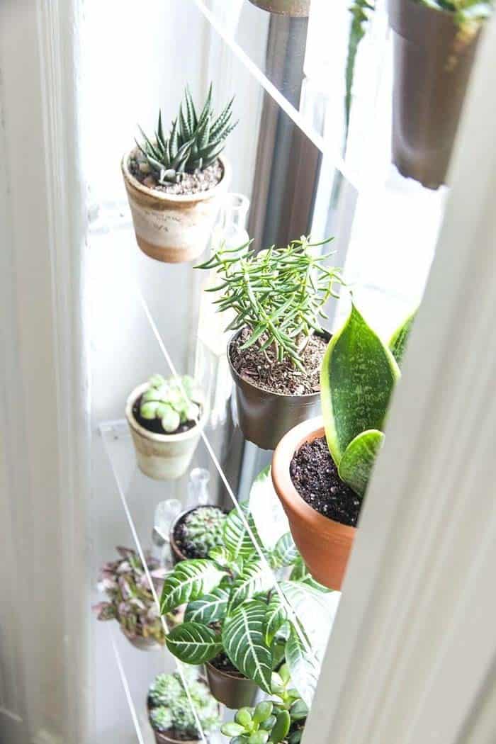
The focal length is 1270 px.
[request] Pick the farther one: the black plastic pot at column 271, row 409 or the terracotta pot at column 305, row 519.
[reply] the black plastic pot
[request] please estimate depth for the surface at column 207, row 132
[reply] 1.34 meters
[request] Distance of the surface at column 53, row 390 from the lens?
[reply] 1.67 meters
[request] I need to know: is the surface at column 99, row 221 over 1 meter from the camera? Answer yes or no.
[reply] yes
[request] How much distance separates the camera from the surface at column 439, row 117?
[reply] 0.86 meters
